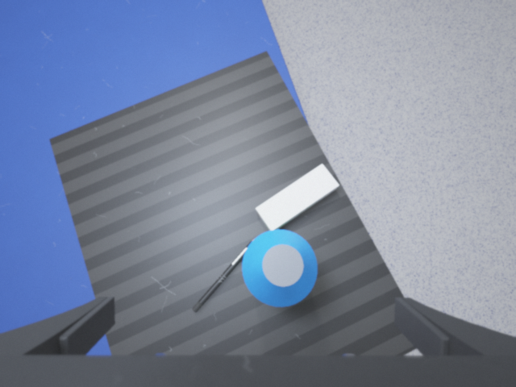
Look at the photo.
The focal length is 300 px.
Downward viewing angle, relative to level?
around 75 degrees

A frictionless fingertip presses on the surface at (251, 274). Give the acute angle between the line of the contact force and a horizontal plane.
around 29 degrees

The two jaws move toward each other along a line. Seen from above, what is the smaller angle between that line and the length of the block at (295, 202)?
around 34 degrees

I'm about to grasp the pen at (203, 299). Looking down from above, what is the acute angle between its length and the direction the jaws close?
around 49 degrees

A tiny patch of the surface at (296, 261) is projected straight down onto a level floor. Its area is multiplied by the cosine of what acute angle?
around 0 degrees

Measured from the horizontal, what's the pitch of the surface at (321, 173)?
around 0 degrees

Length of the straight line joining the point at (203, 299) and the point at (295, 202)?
around 17.6 centimeters

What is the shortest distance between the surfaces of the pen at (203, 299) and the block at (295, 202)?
around 1.6 centimeters

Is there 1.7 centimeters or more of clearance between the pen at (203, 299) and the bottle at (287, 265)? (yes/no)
no

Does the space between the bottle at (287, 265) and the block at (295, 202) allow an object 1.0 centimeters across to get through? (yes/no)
yes

